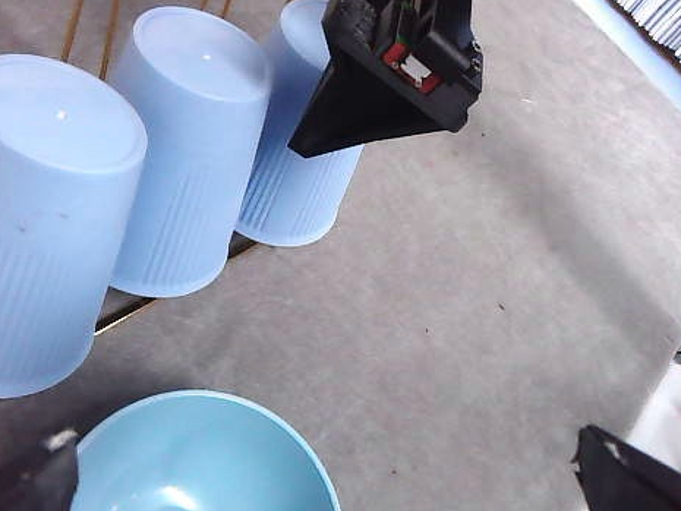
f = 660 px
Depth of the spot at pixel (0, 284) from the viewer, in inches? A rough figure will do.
Around 9 inches
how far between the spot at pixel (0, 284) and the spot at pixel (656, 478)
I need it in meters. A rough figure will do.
Around 0.21 meters
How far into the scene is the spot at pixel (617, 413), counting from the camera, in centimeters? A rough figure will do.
Around 49 centimeters
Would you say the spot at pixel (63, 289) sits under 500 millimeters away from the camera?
Yes
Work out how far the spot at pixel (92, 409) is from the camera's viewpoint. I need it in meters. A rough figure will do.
Around 0.32 meters
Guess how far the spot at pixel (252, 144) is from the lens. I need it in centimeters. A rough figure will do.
Around 29 centimeters
